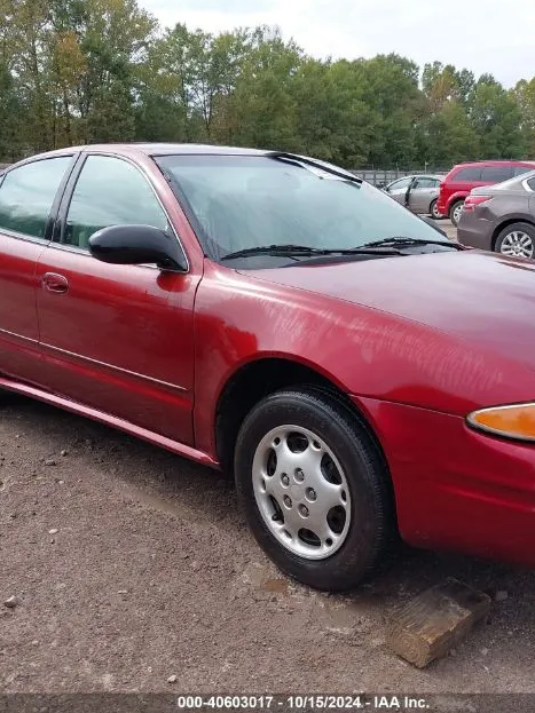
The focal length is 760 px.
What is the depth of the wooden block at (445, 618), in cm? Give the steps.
Opposite edges: (397, 656), (473, 587)
Physical span ≈ 30.5 cm
Span in the image = √((473 − 397)² + (656 − 587)²) = 103 px
Distance from the camera = focal length × physical span ÷ span in the image = 760 × 30.5 ÷ 103 = 225.0 cm
